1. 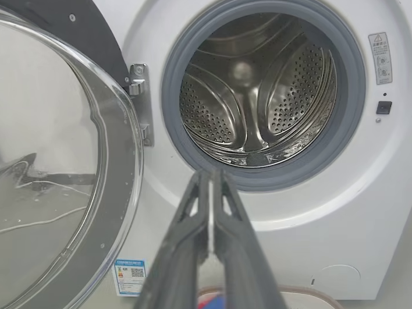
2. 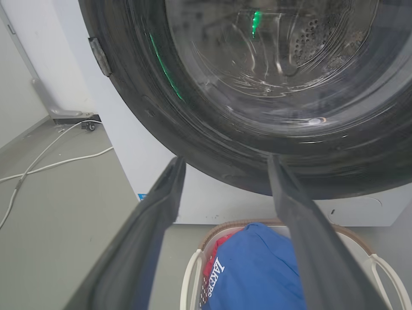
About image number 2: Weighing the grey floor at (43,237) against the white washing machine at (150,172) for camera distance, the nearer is the white washing machine.
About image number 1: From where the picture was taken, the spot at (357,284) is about 24.4 inches away.
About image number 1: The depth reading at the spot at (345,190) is 21.1 inches.
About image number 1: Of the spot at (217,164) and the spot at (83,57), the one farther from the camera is the spot at (217,164).
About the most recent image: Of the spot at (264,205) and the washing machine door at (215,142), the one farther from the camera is the spot at (264,205).
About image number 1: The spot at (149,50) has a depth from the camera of 18.1 inches.
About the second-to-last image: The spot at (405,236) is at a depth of 34.2 inches.
